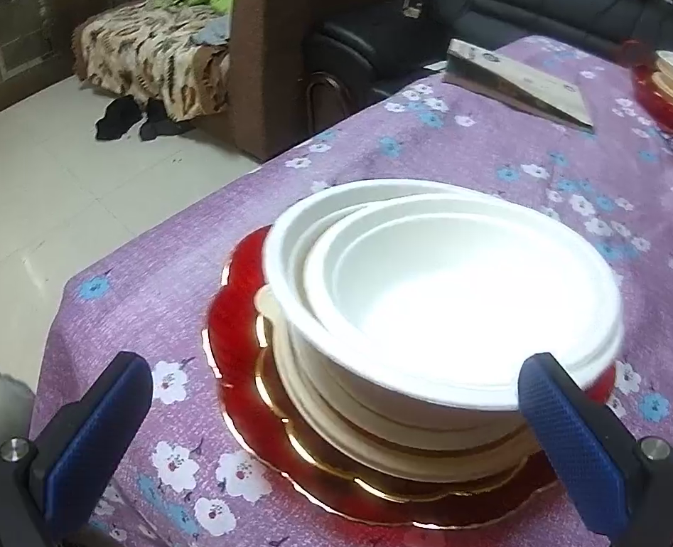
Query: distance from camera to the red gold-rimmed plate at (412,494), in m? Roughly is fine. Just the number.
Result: 0.15
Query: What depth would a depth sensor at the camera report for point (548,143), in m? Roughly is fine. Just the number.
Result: 0.40
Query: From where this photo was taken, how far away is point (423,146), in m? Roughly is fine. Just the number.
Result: 0.37
